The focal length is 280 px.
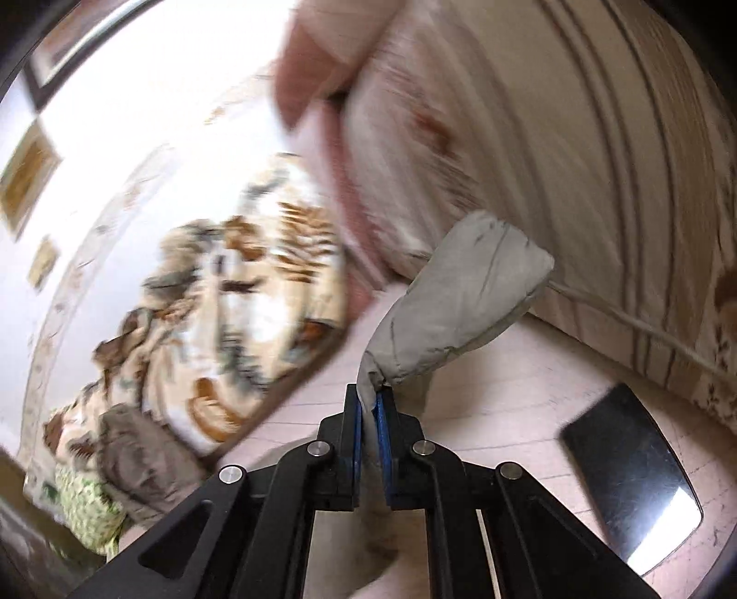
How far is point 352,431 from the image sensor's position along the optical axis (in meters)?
0.088

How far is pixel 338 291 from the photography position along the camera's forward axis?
0.424m

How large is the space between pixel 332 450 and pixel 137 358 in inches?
23.67

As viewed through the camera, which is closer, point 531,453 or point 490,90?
point 490,90

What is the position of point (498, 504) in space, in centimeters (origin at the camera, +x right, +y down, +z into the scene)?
(3.5, 4.8, 5.5)

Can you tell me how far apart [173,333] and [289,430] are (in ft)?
0.979

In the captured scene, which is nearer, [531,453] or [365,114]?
[531,453]

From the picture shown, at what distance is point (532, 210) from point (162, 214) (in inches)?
30.49

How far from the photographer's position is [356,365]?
418 millimetres

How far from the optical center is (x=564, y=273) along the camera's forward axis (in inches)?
7.57

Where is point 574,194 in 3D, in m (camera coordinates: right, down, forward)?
(0.140, -0.082, 0.137)

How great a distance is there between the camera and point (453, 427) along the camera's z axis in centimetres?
25.4

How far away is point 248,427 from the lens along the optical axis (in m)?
0.447

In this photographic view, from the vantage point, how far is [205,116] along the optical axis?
512 millimetres

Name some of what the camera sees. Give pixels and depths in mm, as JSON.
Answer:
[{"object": "bed", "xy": [506, 391], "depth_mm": 243}]

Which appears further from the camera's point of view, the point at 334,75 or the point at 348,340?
the point at 348,340

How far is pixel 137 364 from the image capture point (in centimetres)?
44.3

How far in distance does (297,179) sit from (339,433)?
0.457 m
